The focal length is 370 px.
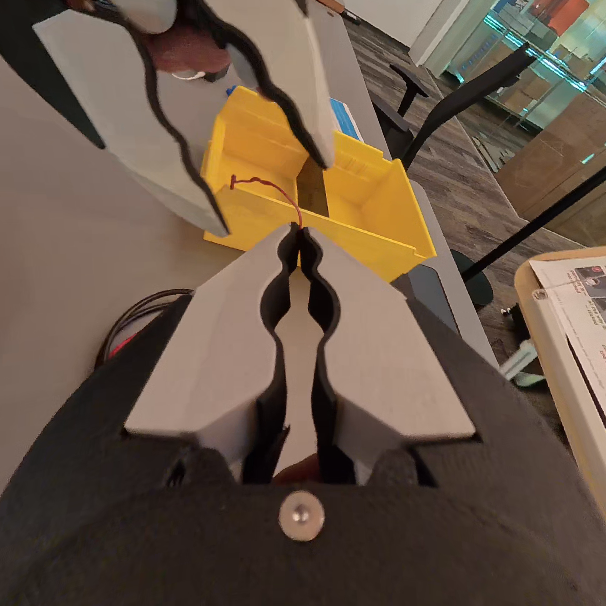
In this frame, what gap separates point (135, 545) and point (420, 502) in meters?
0.038

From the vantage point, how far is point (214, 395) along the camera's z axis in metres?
0.072

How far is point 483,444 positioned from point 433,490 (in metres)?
0.016

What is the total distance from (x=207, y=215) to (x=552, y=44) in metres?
5.922

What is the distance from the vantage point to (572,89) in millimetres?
4513

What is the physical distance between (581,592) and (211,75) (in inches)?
32.79

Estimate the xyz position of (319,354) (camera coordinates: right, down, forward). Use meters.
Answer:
(0.004, 0.011, 0.082)

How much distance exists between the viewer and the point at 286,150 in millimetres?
541

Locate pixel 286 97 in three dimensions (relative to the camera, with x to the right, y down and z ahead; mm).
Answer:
(-6, -79, 131)

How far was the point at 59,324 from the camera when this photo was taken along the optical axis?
0.313 m

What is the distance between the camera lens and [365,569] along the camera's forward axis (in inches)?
1.92

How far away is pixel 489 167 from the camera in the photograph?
351.6cm

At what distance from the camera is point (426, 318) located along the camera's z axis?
0.296ft

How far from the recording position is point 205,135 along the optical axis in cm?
54.4

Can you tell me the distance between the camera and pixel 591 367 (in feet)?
1.044

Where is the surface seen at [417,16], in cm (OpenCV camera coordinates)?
(145.2, -364.4, 427.2)
